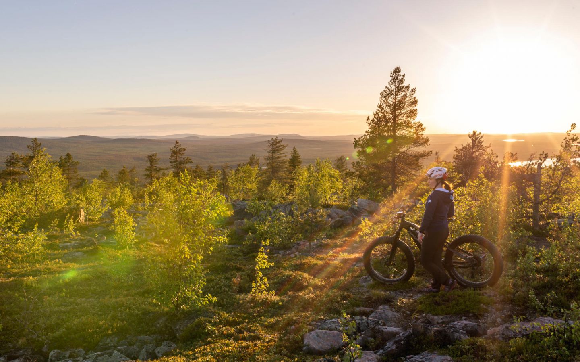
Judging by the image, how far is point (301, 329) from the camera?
8.23 m

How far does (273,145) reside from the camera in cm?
6894

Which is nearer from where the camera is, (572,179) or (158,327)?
(158,327)

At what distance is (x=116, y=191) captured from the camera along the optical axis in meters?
46.4

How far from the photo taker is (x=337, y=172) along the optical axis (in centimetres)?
4169

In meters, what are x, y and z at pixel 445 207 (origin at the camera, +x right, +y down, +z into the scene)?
(4.07, 0.69, 7.50)

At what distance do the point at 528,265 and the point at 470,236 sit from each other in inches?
90.5

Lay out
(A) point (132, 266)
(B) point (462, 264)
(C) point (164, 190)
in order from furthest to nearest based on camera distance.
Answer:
(C) point (164, 190)
(A) point (132, 266)
(B) point (462, 264)

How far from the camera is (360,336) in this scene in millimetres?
7129

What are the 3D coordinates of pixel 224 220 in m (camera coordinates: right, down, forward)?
(-7.50, 4.50, 33.03)

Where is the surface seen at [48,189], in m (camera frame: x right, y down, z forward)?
(-28.39, 1.00, 33.75)

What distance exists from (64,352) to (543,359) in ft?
44.3

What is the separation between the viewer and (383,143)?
122ft

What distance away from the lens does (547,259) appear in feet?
27.4

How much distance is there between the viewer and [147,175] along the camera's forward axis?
2532 inches

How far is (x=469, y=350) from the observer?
5.69 metres

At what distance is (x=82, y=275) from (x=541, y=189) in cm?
2537

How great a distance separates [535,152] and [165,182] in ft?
146

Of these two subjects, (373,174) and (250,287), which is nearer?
(250,287)

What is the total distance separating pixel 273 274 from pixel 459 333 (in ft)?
34.7

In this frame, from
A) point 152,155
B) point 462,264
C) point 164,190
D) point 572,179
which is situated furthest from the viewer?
point 152,155

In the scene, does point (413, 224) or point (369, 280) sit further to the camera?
point (369, 280)

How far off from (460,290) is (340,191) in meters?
38.9
